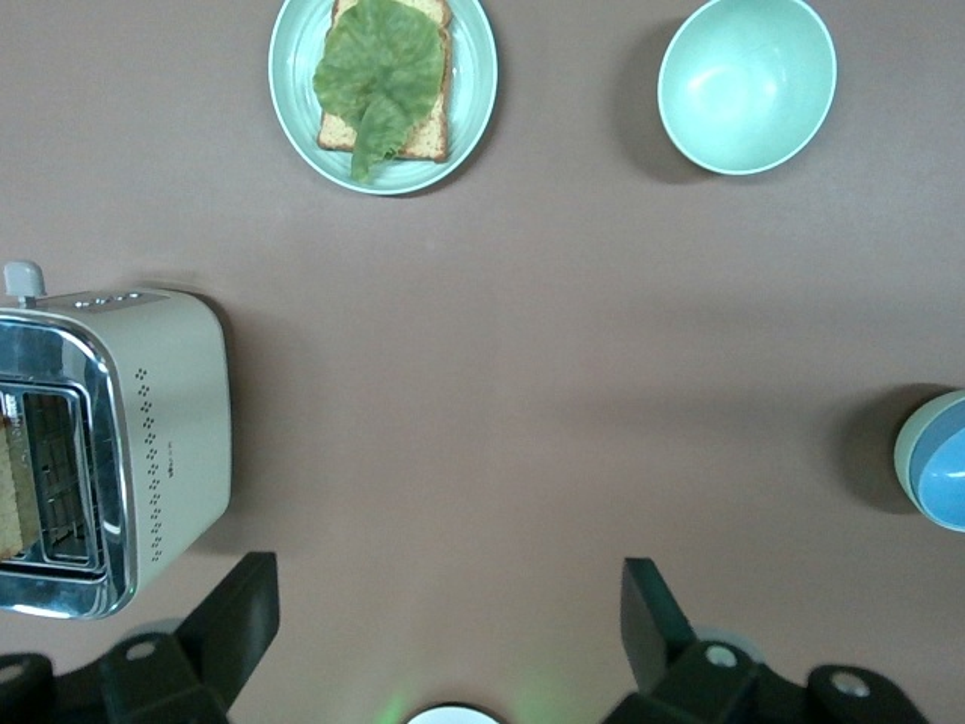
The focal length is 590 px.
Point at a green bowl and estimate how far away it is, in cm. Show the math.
Pixel: (908, 453)
Edge pixels: (929, 401), (929, 519)
Apparent span = 519 − 401 = 118 px
True span ≈ 10.5 cm
Distance = focal length × true span ÷ apparent span = 590 × 10.5 ÷ 118 = 52.5 cm
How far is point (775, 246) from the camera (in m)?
0.53
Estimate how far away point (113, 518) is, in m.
0.45
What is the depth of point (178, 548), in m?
0.52
